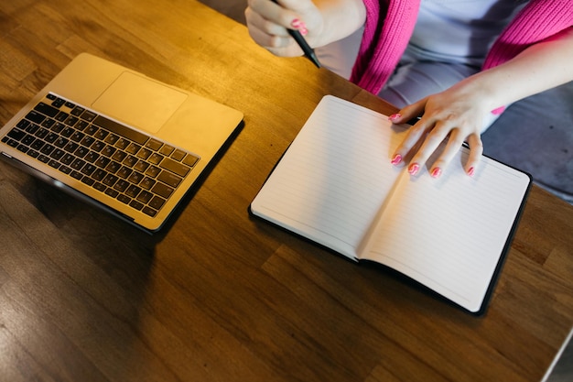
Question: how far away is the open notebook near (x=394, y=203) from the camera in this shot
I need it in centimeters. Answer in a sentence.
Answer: The distance from the camera to the open notebook near (x=394, y=203) is 75.2 cm.

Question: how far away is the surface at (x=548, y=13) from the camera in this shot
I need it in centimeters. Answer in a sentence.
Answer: The distance from the camera to the surface at (x=548, y=13) is 87.5 cm.

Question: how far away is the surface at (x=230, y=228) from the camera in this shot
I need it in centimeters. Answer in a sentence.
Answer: The distance from the camera to the surface at (x=230, y=228) is 79.3 cm.

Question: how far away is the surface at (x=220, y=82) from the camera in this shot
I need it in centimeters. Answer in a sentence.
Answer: The distance from the camera to the surface at (x=220, y=82) is 91.8 cm.

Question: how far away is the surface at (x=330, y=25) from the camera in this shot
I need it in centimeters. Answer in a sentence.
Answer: The distance from the camera to the surface at (x=330, y=25) is 91.6 cm.

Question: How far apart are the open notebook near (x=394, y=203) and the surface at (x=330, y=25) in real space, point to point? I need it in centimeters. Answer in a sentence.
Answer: The 3D distance between the open notebook near (x=394, y=203) and the surface at (x=330, y=25) comes to 34.3 cm.

